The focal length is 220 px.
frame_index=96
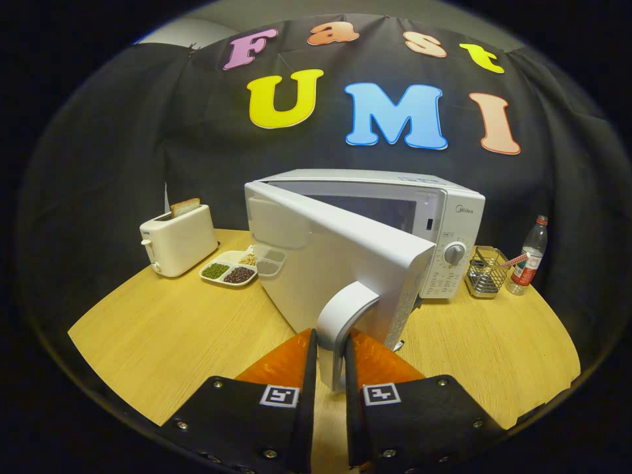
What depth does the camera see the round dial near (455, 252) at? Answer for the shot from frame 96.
About 30.4 centimeters.
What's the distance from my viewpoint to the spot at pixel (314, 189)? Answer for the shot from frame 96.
About 34.2 centimeters.
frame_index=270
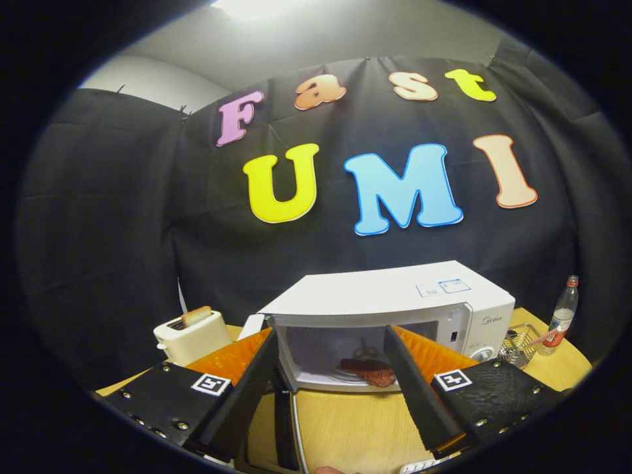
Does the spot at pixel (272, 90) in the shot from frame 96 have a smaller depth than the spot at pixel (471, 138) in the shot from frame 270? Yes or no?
No.
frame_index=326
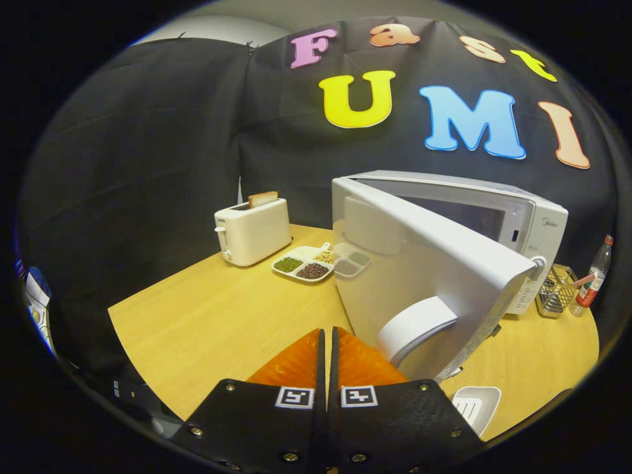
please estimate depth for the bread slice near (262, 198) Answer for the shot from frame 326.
About 55.6 centimeters.
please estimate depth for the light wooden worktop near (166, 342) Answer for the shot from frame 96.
About 28.4 centimeters.
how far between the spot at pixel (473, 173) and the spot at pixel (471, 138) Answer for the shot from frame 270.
About 16.9 centimeters.
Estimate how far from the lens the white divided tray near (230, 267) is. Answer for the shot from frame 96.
About 50.8 centimeters.
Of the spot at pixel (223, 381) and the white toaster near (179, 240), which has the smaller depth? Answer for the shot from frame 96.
The spot at pixel (223, 381).
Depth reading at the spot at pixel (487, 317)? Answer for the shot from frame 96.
About 28.9 centimeters.
